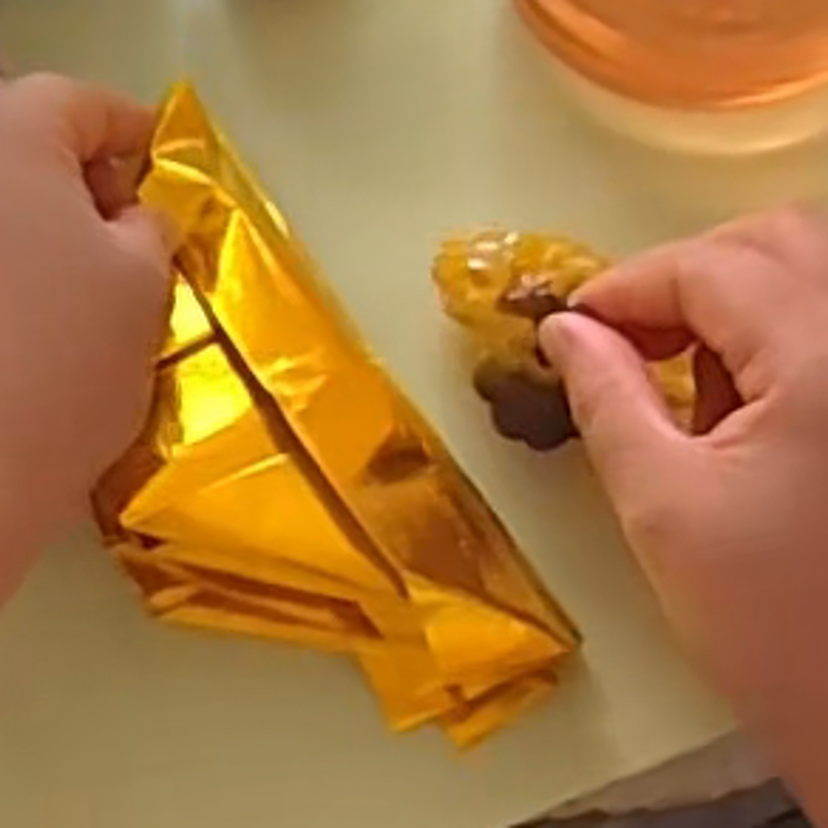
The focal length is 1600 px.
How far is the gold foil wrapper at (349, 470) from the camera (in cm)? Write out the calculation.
Opposite edges: (156, 119), (558, 683)
True span ≈ 17.3 cm
Apparent span = sqrt((558 - 156)^2 + (683 - 119)^2) = 693 px
Distance from the camera = focal length * true span / apparent span = 1600 * 17.3 / 693 = 39.9 cm
